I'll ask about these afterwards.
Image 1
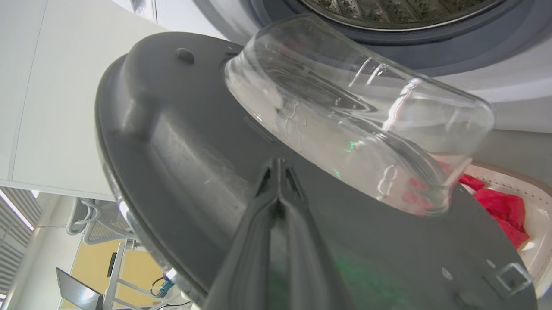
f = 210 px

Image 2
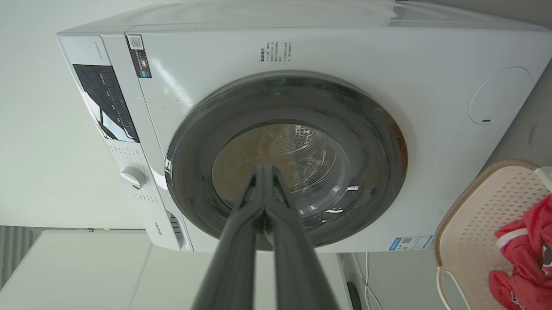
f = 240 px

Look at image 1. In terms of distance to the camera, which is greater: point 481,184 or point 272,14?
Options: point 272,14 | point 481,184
point 481,184
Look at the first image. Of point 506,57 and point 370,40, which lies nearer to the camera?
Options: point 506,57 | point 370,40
point 506,57
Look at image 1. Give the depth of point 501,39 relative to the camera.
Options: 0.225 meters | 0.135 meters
0.225 meters
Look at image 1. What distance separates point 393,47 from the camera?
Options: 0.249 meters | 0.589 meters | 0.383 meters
0.383 meters
